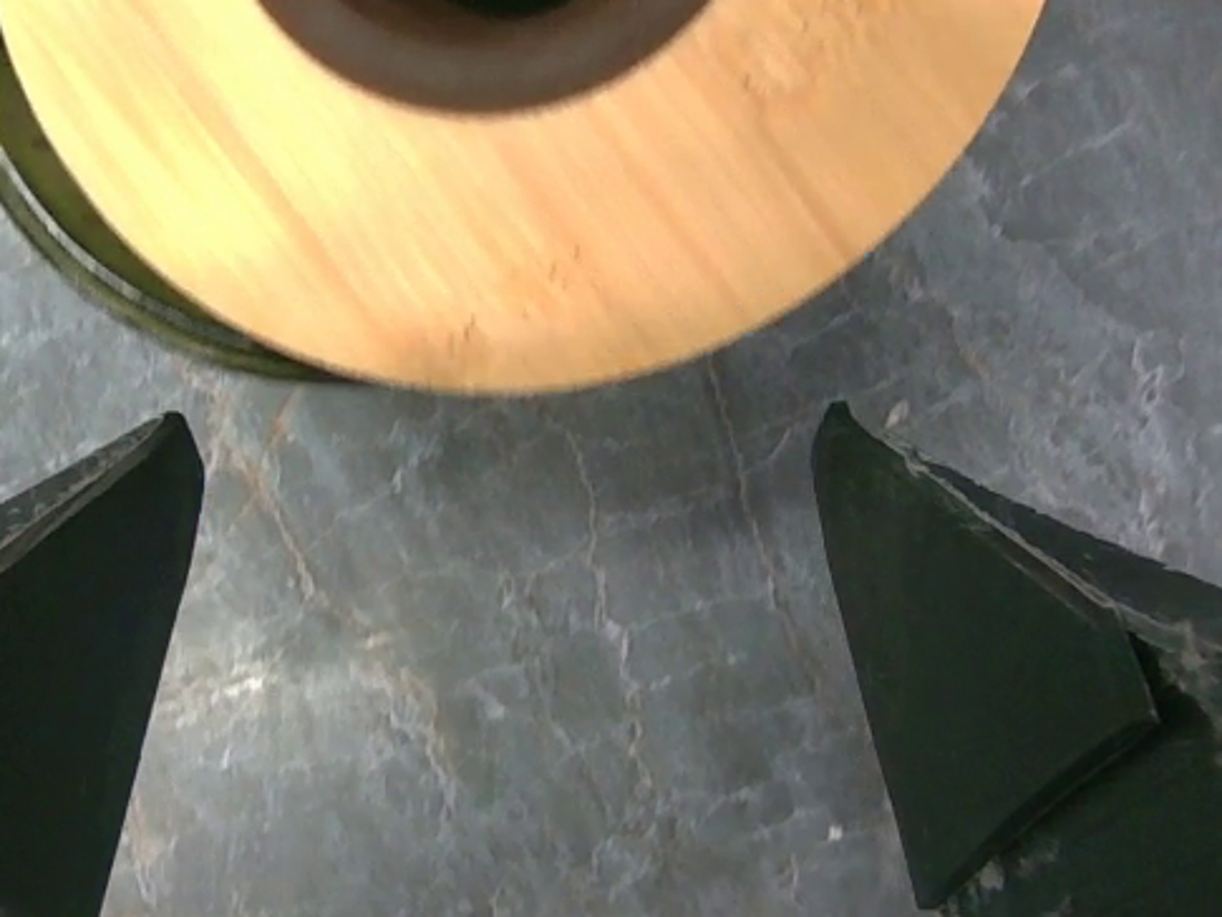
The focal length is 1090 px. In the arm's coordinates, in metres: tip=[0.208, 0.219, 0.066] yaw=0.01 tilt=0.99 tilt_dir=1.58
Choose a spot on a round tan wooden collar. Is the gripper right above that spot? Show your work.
Round tan wooden collar: pixel (487, 205)
Going straight down, the gripper lands at: (506, 434)
Offset right in the image ~ -0.002 m
Offset up in the image ~ 0.025 m
Image right, in the arm's axes = (cos(yaw), sin(yaw)) = (cos(0.01), sin(0.01)) = (1.000, 0.010)
Image up, in the arm's axes = (-sin(yaw), cos(yaw)) = (-0.010, 1.000)
Move = offset right * image right + offset up * image up = -0.002 * (1.000, 0.010) + 0.025 * (-0.010, 1.000) = (-0.002, 0.025) m
New position = tip + move = (0.208, 0.219) + (-0.002, 0.025) = (0.206, 0.244) m
Distance to move = sqrt((-0.002)**2 + 0.025**2) = 0.025 m
Lined up (within 0.02 m)? 0.025 >= 0.02, so no
